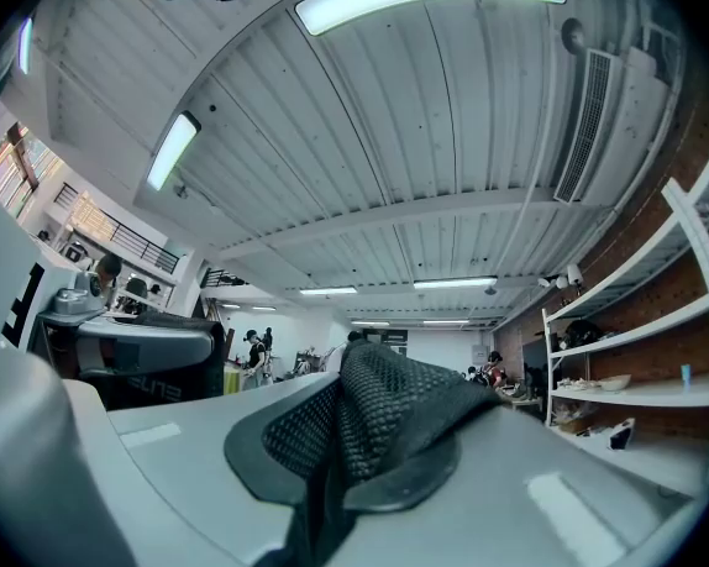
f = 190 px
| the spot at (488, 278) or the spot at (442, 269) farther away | the spot at (442, 269) |
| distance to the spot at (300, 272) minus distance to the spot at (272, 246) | 4 ft |
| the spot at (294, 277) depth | 14 ft |
